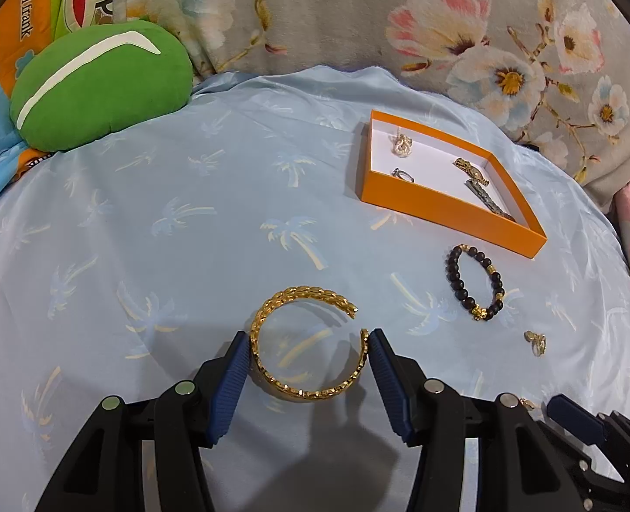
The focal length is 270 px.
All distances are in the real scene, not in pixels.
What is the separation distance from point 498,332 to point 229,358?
0.17 m

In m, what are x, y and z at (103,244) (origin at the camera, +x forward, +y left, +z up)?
(0.151, 0.154, 0.010)

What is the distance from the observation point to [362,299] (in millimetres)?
157

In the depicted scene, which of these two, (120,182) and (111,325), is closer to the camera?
(111,325)

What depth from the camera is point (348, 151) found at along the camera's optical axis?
11.67 inches

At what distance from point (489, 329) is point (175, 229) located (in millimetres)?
232

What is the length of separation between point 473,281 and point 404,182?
3.79 inches

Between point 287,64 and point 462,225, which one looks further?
point 287,64

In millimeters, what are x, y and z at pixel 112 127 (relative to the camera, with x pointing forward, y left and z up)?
(282, 300, 196)

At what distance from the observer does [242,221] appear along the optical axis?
18.8 cm

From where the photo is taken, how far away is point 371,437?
0.10m

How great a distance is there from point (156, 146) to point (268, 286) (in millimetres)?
235

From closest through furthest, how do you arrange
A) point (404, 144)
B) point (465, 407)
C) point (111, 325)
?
point (465, 407)
point (111, 325)
point (404, 144)

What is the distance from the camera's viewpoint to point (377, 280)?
0.552ft

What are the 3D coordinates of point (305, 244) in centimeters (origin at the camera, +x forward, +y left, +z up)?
(18.1, 0.7, 0.8)

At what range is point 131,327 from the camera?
0.12 metres

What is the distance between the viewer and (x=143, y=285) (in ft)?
0.45

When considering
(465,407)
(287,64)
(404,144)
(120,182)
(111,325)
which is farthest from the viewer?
(287,64)

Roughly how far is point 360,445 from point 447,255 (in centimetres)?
15.7

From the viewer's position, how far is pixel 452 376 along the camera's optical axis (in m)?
0.13

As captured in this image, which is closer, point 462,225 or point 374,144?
point 462,225

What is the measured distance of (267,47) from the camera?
37.7cm

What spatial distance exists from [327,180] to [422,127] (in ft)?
0.70
